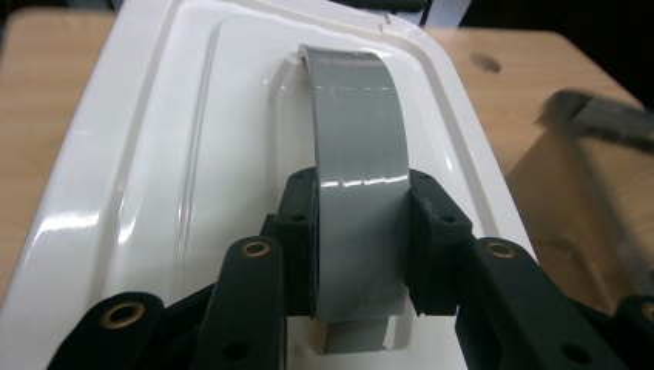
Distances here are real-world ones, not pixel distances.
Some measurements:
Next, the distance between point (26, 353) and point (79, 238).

It's about 2.8 centimeters.

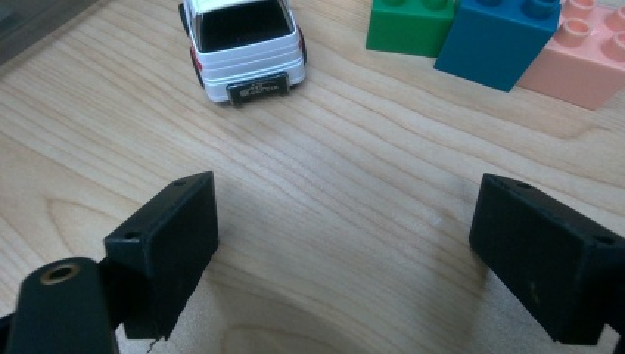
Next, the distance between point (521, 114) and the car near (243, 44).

It's about 10.7 centimeters.

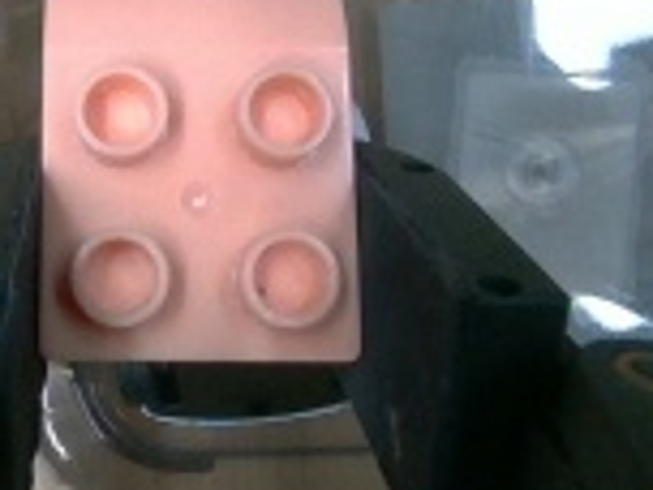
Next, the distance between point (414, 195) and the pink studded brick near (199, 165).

It's about 2.4 centimeters.

